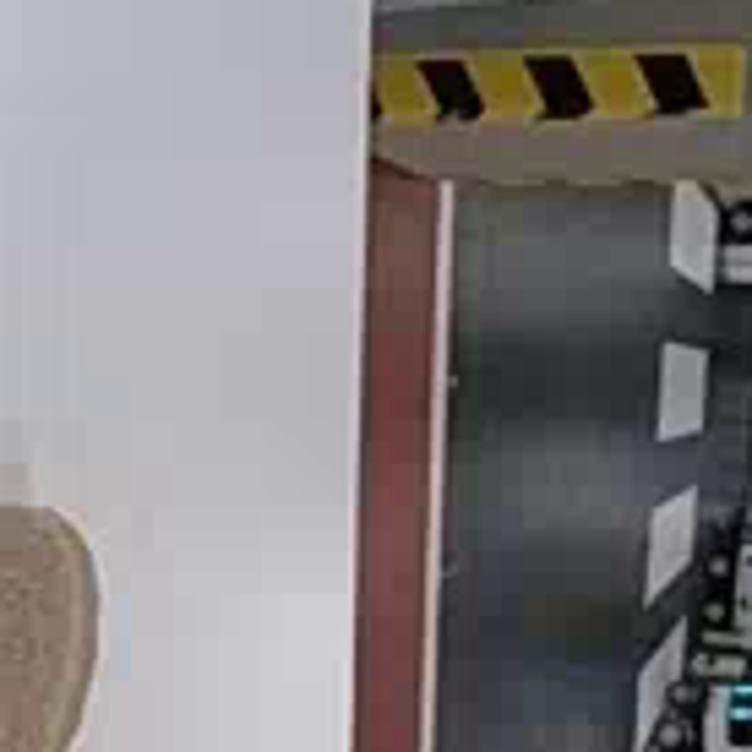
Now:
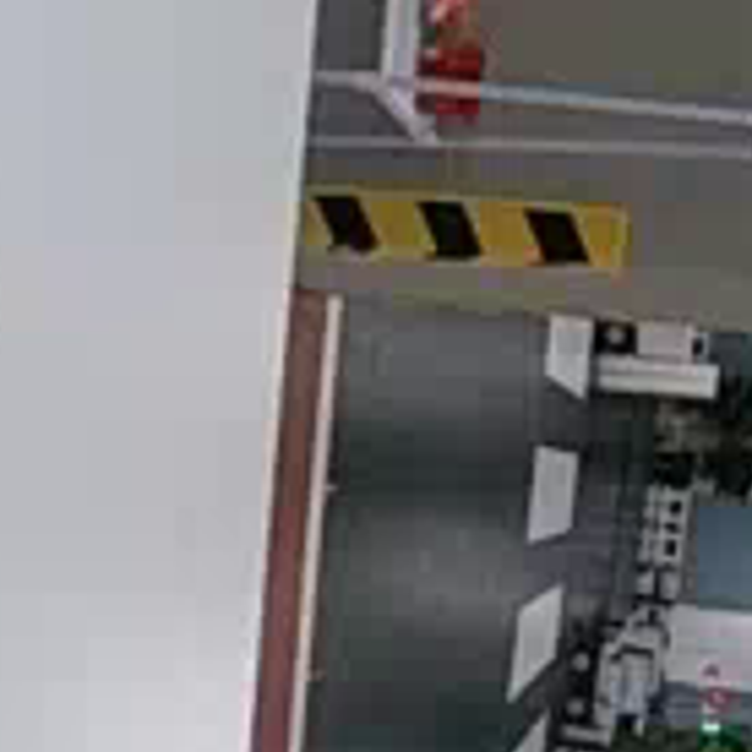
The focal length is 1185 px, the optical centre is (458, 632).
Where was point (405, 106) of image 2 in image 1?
out of view
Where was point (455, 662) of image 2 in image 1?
[586, 573]
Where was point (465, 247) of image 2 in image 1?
[576, 104]
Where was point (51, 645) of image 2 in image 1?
[132, 335]
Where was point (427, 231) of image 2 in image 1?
[536, 90]
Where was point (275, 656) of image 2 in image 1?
[405, 555]
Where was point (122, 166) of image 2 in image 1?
out of view
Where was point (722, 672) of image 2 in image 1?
out of view
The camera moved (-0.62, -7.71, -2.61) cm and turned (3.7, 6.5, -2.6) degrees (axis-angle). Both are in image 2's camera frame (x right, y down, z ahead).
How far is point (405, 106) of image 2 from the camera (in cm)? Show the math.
Match in image 1: out of view, so can't triangulate
Depth: about 175.3 cm
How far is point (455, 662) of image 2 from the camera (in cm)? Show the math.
Match in image 1: (586, 573)
Lens distortion: small
Corrected for the turn = (586, 573) rotated by (-3.7, -6.5, 2.6) degrees = (452, 653)
Parallax in y = 653 - 662 = -9 px, too small to triangulate
Depth: about 526.6 cm
